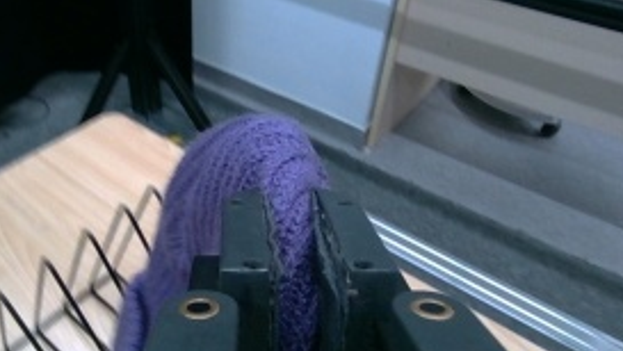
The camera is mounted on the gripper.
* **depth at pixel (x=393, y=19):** 54.6 inches
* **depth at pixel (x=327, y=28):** 59.4 inches
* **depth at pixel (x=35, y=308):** 17.6 inches
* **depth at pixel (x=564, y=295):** 51.0 inches
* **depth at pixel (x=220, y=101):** 73.0 inches
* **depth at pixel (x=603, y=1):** 34.0 inches
